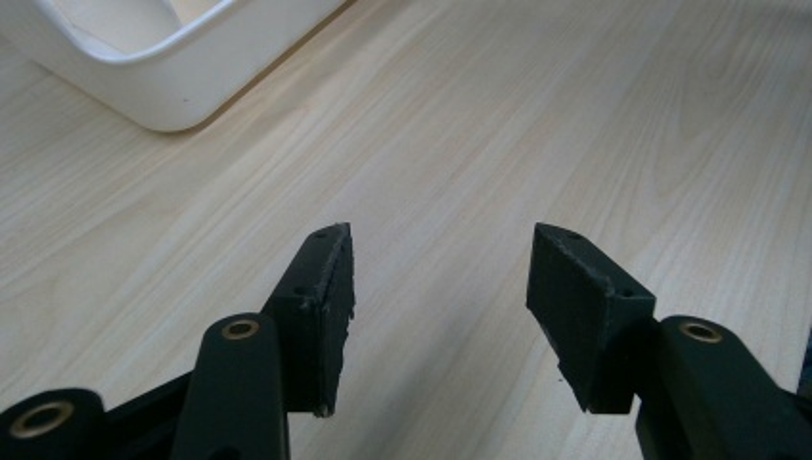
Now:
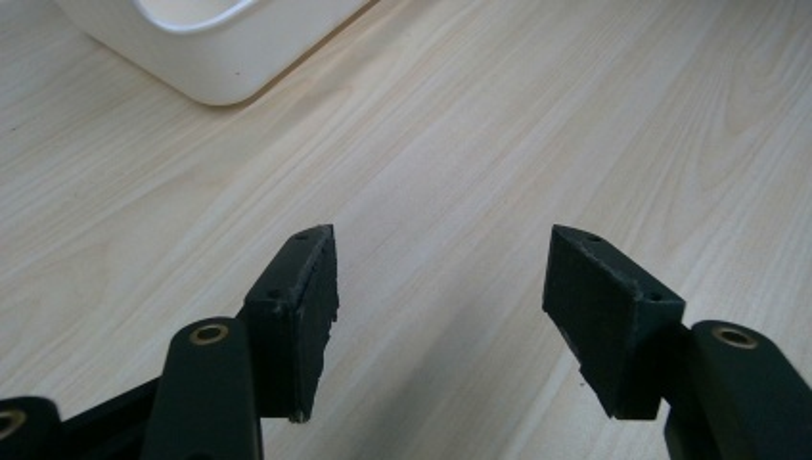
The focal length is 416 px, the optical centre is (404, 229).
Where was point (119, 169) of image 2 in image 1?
[69, 202]
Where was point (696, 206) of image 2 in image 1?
[653, 212]
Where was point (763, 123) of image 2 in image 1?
[716, 126]
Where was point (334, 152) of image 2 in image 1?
[290, 174]
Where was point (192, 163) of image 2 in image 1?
[145, 192]
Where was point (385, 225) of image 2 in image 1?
hidden
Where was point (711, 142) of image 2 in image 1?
[667, 147]
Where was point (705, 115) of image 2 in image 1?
[661, 120]
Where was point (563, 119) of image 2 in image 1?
[521, 130]
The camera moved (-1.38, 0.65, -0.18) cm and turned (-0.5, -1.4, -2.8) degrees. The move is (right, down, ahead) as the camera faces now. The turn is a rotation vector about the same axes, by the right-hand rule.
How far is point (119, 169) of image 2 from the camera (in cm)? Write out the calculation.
Same point in image 1: (69, 202)
Lens distortion: small
Corrected for the turn = (69, 202) rotated by (0.5, 1.4, 2.8) degrees = (87, 183)
Disparity in x = 87 - 119 = -32 px
Pixels from centre = 87 - 404 = -317 px
Depth = (focal length × move right - pixels from centre × move ahead) / disparity = (416 × (-1.38) - (-317) × (-0.18)) / (-32) = (-574.08 - 57.06) / (-32) = -631.14 / (-32) = 19.7 cm
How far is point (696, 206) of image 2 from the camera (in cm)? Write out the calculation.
Same point in image 1: (653, 212)
Lens distortion: small
Corrected for the turn = (653, 212) rotated by (0.5, 1.4, 2.8) degrees = (668, 221)
Disparity in x = 668 - 696 = -28 px
Pixels from centre = 668 - 404 = 264 px
Depth = (focal length × move right - pixels from centre × move ahead) / disparity = (416 × (-1.38) - 264 × (-0.18)) / (-28) = (-574.08 - (-47.52)) / (-28) = -526.56 / (-28) = 18.8 cm
